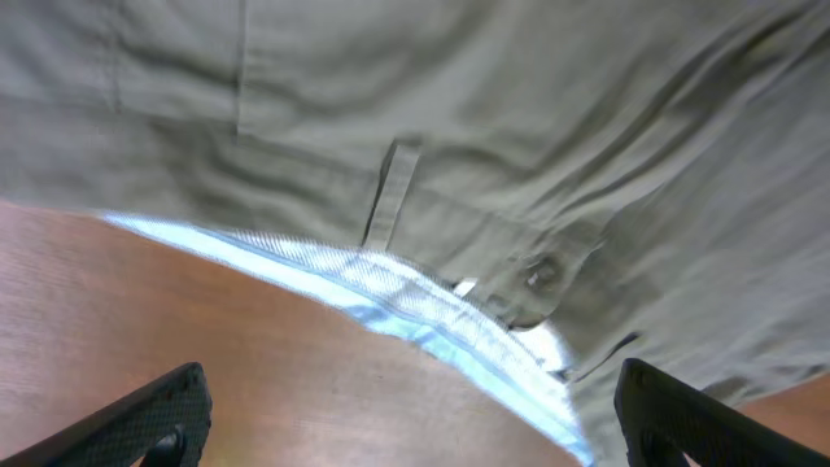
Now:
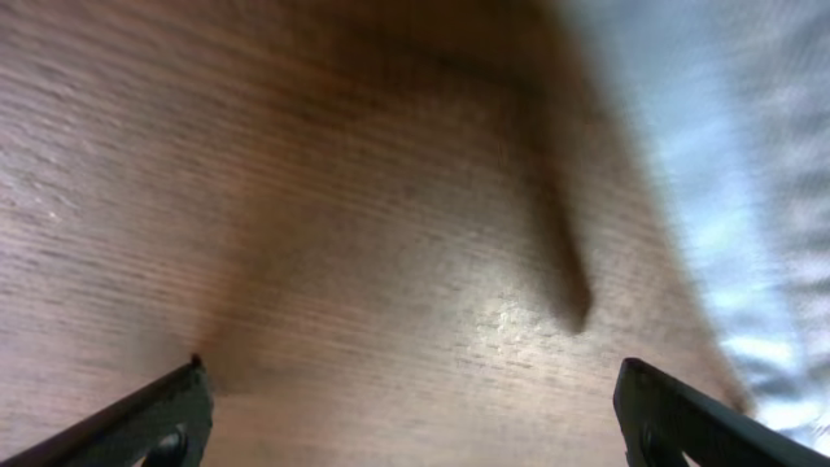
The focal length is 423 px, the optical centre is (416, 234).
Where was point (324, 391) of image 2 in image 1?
[318, 309]
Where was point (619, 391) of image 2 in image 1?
on the gripper
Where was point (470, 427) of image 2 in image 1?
[390, 335]
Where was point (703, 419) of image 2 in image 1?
on the gripper
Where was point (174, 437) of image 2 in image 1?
on the gripper
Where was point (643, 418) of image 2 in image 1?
on the gripper
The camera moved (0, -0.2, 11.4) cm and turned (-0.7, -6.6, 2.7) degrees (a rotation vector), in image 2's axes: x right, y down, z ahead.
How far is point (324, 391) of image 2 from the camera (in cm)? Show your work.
Same point in image 1: (318, 309)
Lens distortion: small
Without the rotation = (318, 309) rotated by (0.7, 6.6, -2.7) degrees = (372, 306)
Parallax in y = 306 - 391 = -85 px
Pixels from centre = 306 - 234 = 72 px
Depth = (focal length · move down - pixels from centre · move ahead) / parallax = (423 · (-0.2) - 72 · 11.4) / (-85) = (-84.6 - 820.8) / (-85) = -905.4 / (-85) = 10.7 cm
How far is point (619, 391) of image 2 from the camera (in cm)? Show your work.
Same point in image 1: it moves with the camera, so can't triangulate
Estimated depth ≈ 9.6 cm
